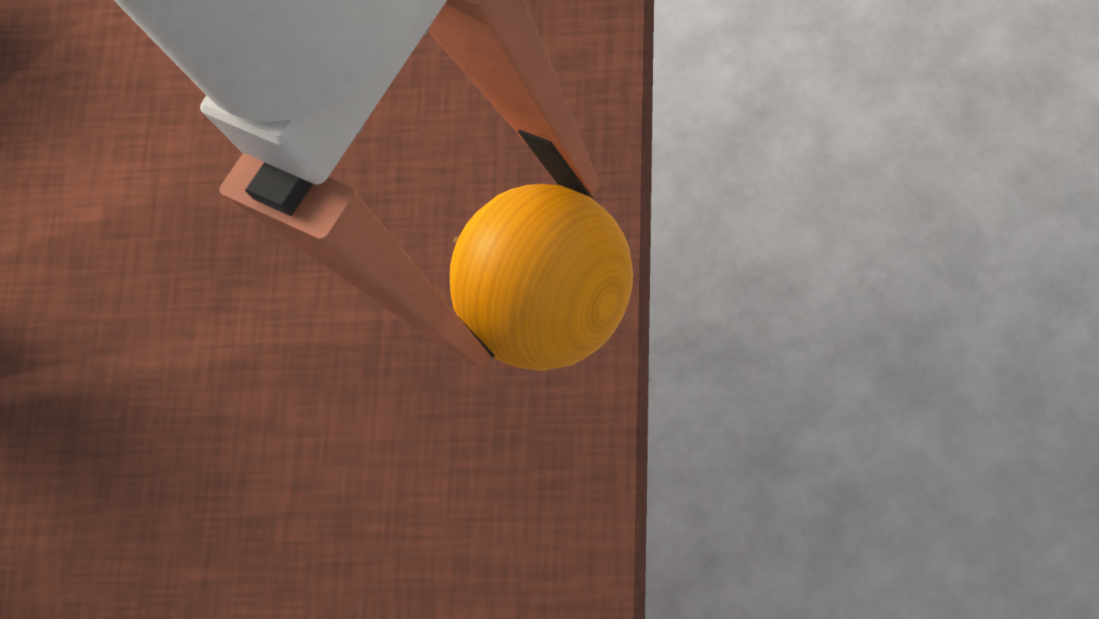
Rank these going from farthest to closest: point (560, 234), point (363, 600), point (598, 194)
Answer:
point (598, 194) → point (363, 600) → point (560, 234)

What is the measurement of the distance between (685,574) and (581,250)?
1.150m

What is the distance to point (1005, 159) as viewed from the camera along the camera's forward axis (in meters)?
1.857

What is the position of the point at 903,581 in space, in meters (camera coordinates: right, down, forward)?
(0.302, 0.231, 1.724)

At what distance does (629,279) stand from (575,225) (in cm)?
2.9

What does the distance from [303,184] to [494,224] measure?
0.101 metres

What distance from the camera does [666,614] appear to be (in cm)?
174.6

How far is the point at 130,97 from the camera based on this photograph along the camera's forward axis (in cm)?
106.9

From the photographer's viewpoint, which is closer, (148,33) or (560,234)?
(148,33)

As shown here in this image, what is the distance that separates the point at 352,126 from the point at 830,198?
135.8 cm

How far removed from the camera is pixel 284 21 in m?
0.497

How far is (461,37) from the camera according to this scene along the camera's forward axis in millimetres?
599

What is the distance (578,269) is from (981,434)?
1.190 m

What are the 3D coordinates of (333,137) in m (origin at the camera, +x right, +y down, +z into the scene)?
(-0.058, -0.046, 0.545)

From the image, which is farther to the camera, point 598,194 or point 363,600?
point 598,194

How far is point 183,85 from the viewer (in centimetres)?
106.7

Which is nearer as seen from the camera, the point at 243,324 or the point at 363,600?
the point at 363,600

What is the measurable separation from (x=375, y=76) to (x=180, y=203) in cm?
51.0

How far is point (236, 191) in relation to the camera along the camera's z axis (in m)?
0.570

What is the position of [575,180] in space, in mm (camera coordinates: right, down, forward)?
(9, -42, 658)

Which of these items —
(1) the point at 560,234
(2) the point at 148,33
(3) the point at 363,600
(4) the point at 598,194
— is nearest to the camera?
(2) the point at 148,33

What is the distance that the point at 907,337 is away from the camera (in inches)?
71.13

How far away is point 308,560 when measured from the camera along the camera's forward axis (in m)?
0.955
